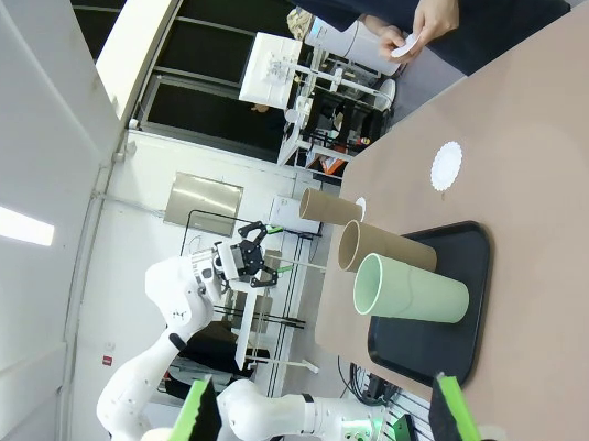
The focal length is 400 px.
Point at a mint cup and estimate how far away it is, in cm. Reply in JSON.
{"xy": [392, 289], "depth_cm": 51.0}
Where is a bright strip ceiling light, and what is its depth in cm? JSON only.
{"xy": [8, 223], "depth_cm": 216.4}
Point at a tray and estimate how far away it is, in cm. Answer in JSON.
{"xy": [414, 348], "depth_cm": 67.9}
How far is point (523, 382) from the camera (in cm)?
42.3
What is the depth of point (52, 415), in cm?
345.4
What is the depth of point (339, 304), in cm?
107.7
